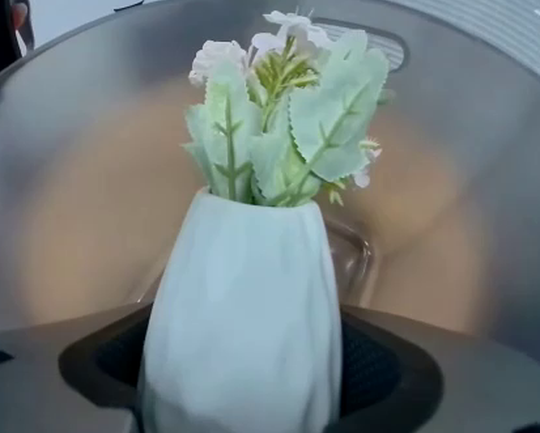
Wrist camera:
From the camera's point of view, is pixel <66, 160> or pixel <220, 117> farther away?
(a) pixel <66, 160> (b) pixel <220, 117>
=> a
I'd like the distance from the camera to pixel <317, 126>.
(a) 3.1 in (b) 1.6 in
=> a
Tell me the distance from the viewpoint to pixel <302, 145>.
(a) 3.1 in (b) 5.2 in
=> a
Q: distance between pixel <317, 126> and pixel <306, 151>?
=> 0.4 in.
From the camera, how far is pixel <306, 151>?
(a) 1.5 in (b) 6.8 in (c) 3.2 in
=> c
how far pixel <220, 117> from pixel <66, 160>
(a) 14.0 in (b) 20.6 in
=> b
